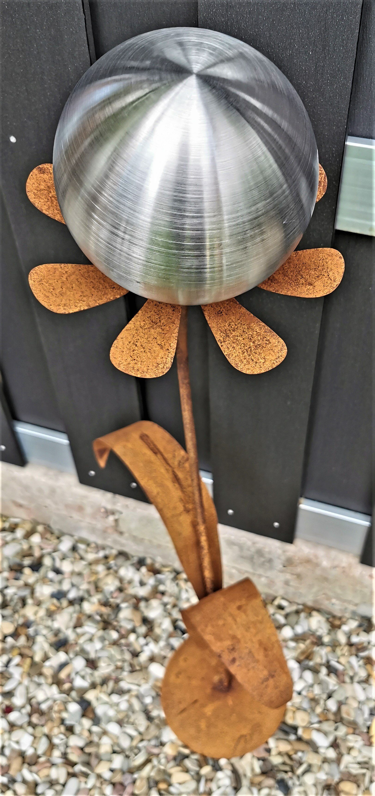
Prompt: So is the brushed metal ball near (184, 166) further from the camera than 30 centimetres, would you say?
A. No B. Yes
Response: B

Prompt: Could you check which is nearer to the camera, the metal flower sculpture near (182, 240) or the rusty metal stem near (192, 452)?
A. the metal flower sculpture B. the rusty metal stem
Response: A

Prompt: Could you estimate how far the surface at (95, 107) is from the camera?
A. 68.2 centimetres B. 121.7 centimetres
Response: A

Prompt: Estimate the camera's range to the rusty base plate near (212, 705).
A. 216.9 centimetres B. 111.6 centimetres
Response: B

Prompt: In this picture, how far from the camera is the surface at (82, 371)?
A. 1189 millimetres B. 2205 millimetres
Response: A

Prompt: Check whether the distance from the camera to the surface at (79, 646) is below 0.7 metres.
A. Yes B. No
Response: B

